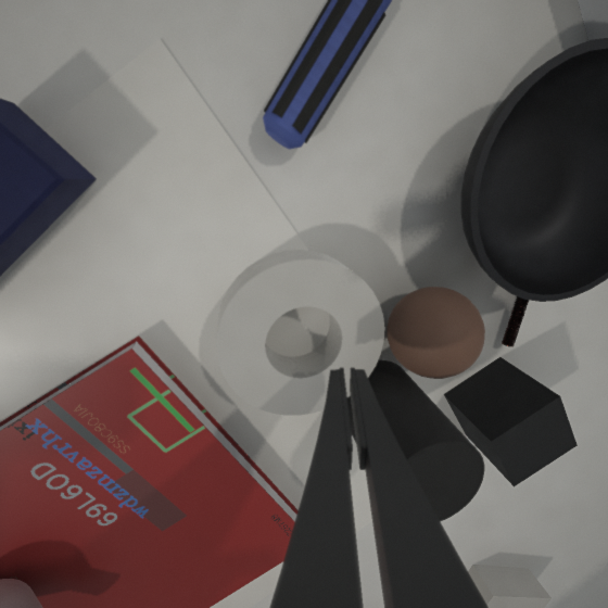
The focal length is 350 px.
Query: From the camera's viewpoint, is the ball at pixel (435, 332) closer in than the block at pixel (508, 586)? Write 1 for yes and 0 for no.
Result: 1
Query: Say the depth of the bolt at pixel (515, 321). (in millimetres) No need to be exact.
Result: 177
Query: Tell me the distance from the viewpoint to the cylinder at pixel (427, 441). (in millimetres) No need to be exact.
Result: 121
